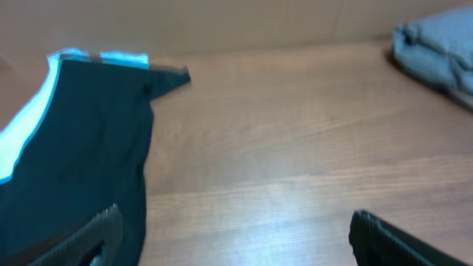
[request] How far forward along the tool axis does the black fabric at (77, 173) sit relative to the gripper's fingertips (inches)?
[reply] 9.9 in
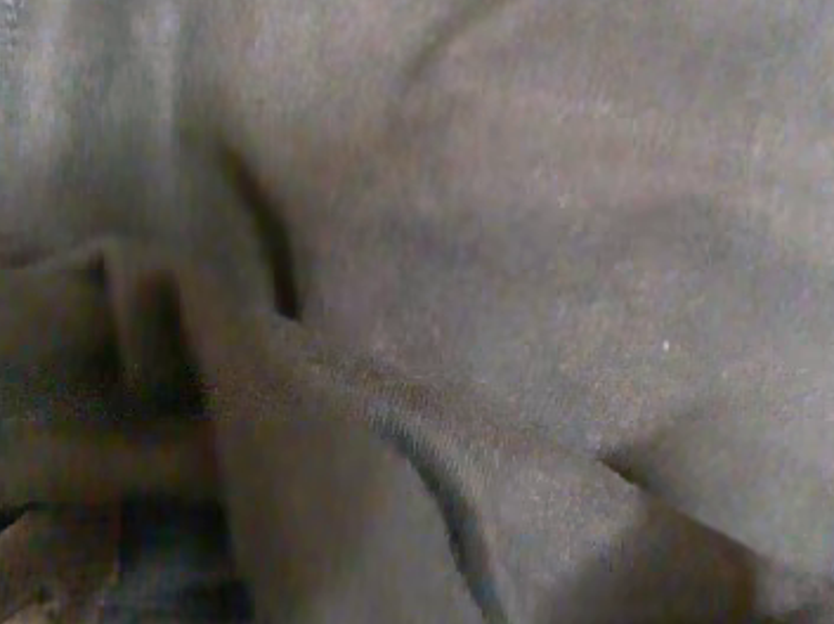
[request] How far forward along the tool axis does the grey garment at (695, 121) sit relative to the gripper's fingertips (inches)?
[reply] 3.0 in
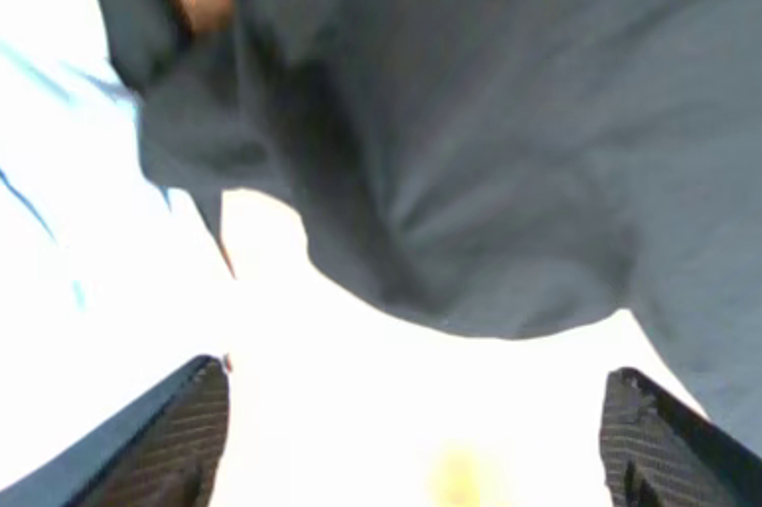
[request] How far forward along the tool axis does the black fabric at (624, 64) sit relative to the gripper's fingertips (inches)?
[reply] 4.3 in
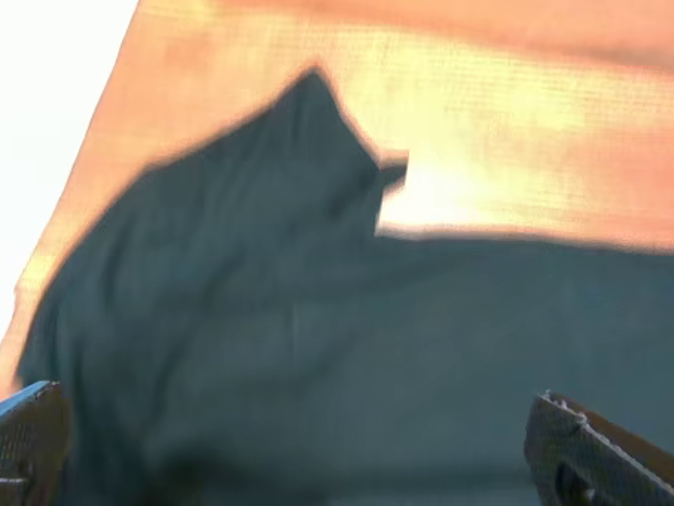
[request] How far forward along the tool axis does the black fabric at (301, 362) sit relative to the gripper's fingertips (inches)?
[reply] 7.9 in
